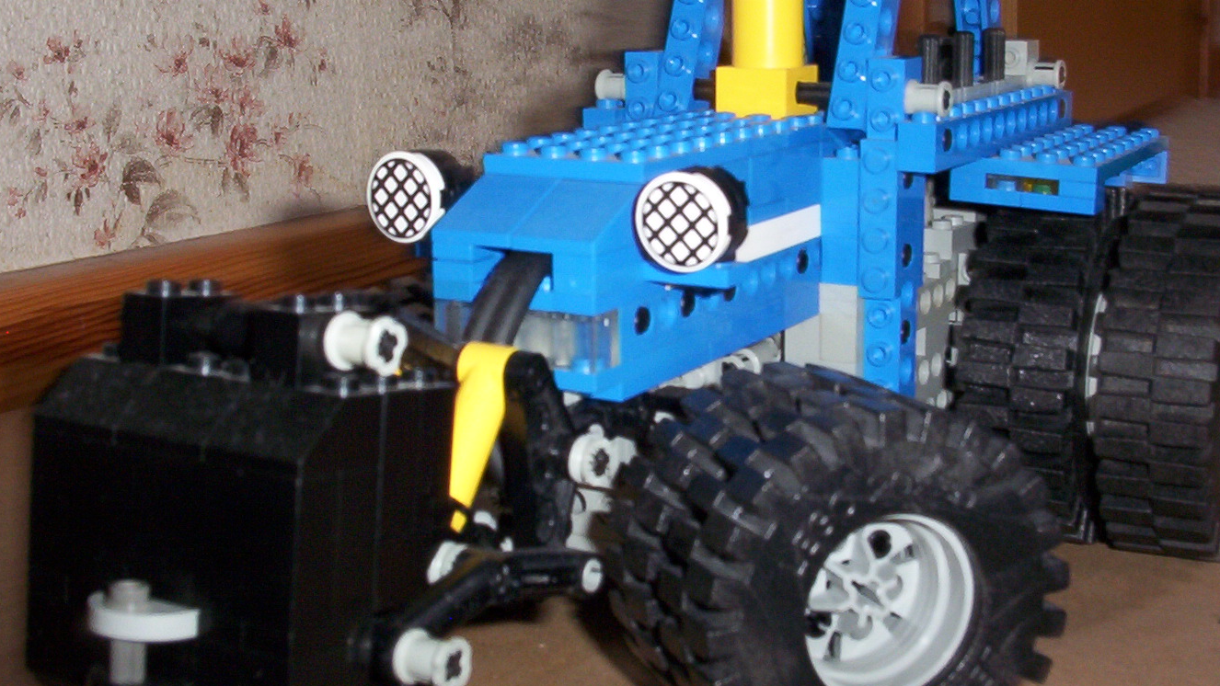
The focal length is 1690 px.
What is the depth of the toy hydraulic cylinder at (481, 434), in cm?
27.5
